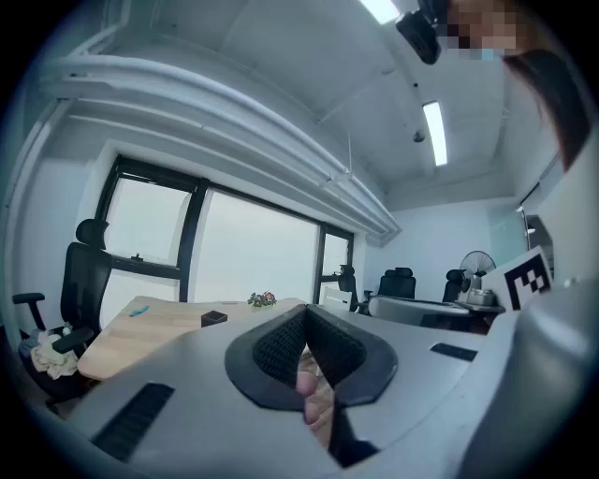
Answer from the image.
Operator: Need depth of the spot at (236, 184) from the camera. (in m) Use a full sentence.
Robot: Seen from the camera, the spot at (236, 184) lies at a depth of 1.23 m.
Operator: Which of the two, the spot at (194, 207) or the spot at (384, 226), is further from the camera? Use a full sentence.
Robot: In terms of distance to the camera, between the spot at (194, 207) and the spot at (384, 226) the larger belongs to the spot at (384, 226).
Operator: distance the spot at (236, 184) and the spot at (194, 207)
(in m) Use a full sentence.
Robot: The distance separating the spot at (236, 184) and the spot at (194, 207) is roughly 0.44 m.
